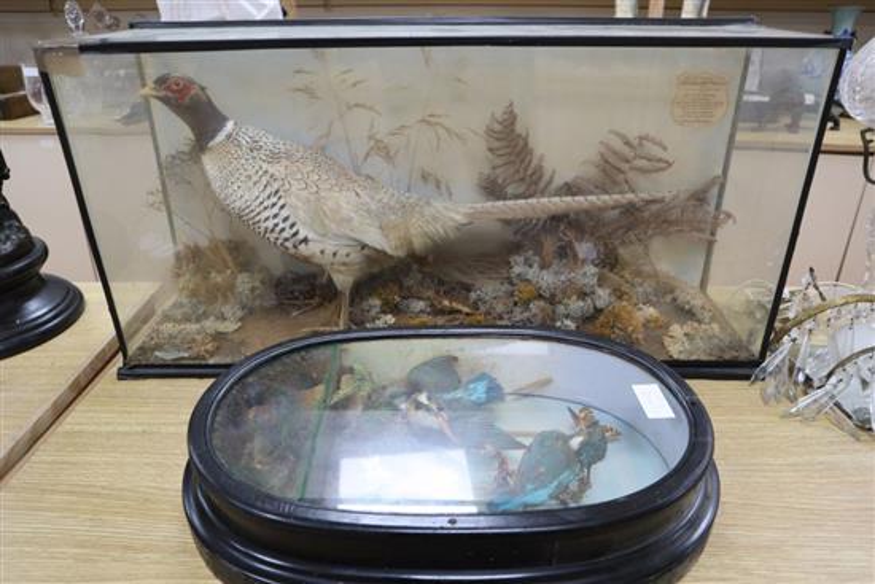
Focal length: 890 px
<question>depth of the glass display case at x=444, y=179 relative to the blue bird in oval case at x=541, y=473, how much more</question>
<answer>approx. 25.9 cm</answer>
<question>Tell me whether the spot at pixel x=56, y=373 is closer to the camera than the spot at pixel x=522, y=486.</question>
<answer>no</answer>
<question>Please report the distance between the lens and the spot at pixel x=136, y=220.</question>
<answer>approx. 120.2 cm</answer>
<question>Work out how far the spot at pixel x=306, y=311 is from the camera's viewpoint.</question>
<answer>approx. 127.8 cm</answer>
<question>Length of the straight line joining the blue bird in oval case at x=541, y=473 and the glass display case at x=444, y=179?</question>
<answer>approx. 44.5 cm</answer>
